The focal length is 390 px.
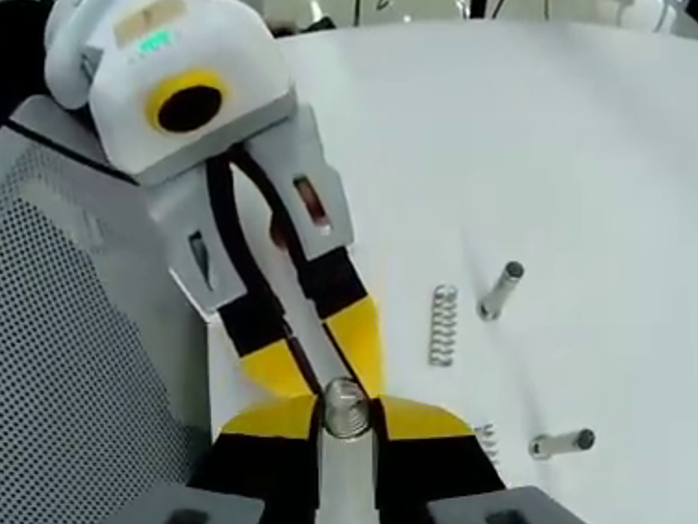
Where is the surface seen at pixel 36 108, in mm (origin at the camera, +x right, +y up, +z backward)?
(-177, 83, -157)

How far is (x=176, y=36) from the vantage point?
89mm

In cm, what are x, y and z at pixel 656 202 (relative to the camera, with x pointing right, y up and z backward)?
(29.8, 4.9, -29.1)

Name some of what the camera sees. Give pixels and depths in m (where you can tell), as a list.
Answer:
- ring (347,411)
- loose spring (443,324): 0.251 m
- pin (502,287): 0.212 m

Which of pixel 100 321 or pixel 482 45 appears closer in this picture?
pixel 100 321

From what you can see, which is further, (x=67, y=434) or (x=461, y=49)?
(x=461, y=49)

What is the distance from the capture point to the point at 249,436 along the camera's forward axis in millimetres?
86

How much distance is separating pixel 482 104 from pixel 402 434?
1.179 feet

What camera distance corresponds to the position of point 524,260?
271 millimetres

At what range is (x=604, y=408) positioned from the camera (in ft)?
0.692

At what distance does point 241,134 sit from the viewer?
14.4cm

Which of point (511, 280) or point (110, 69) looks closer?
point (110, 69)

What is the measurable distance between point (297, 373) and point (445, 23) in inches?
19.59

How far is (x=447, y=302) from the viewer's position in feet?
0.844

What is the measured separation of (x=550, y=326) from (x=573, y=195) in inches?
5.04

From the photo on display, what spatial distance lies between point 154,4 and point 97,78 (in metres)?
0.029

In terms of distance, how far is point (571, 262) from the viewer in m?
0.268

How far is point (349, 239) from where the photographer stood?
0.156 meters
